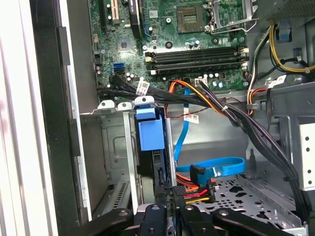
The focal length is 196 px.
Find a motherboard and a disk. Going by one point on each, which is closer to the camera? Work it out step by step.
Motherboard: at (197, 29), depth ≈ 31.2 cm
Disk: at (150, 131), depth ≈ 17.4 cm
Comparison: 17.4 < 31.2
Closer: disk
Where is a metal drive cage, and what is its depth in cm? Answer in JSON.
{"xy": [114, 148], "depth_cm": 33.0}
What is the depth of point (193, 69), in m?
0.298
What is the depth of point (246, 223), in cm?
9.6
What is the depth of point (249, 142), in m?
0.275
